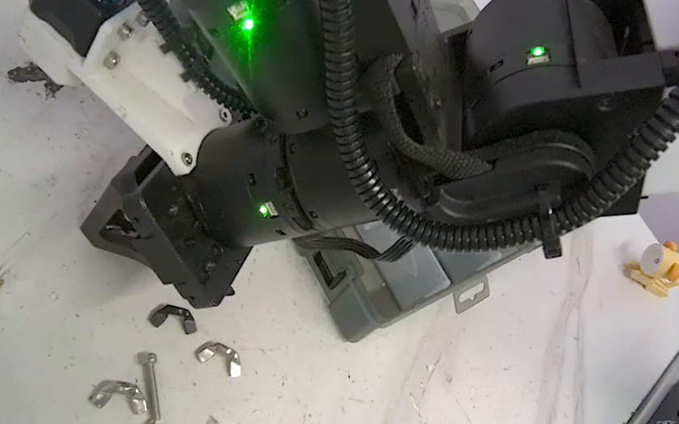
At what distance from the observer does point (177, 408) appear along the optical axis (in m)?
0.306

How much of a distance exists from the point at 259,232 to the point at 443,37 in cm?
11.3

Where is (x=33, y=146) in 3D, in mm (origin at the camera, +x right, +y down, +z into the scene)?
(-187, -35, 350)

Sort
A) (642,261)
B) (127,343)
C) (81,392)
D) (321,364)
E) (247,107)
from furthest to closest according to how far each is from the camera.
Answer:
(642,261) → (321,364) → (127,343) → (81,392) → (247,107)

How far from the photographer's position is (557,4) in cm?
21.0

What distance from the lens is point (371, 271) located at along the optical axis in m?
0.425

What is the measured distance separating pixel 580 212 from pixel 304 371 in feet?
0.727

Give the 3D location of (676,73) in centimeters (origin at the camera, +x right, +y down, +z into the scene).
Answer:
(10.6, -4.0, 17.9)

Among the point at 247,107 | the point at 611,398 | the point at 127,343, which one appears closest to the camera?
the point at 247,107

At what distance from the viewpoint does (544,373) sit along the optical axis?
0.460 meters

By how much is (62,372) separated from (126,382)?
3.3 centimetres

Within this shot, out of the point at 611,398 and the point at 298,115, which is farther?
the point at 611,398

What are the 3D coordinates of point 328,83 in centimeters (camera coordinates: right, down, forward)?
(-0.4, -3.9, 19.1)

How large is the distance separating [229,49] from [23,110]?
0.227m

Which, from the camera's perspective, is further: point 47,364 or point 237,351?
point 237,351

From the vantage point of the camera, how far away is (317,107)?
0.206 meters

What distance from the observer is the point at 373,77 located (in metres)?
0.195

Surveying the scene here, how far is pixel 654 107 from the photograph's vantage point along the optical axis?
0.178 metres

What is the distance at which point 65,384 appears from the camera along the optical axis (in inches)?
11.32

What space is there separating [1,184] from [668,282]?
617mm

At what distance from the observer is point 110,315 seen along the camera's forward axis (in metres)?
0.317

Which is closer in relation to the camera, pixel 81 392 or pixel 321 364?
pixel 81 392

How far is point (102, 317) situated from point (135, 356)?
2.8 cm
